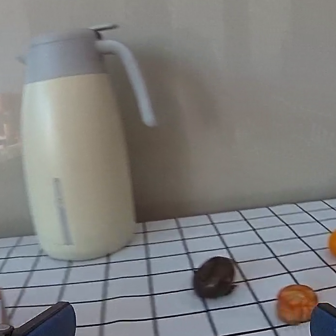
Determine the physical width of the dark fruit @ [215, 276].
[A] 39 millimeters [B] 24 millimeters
[A]
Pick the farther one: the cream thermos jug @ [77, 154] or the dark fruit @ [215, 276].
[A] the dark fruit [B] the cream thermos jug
[B]
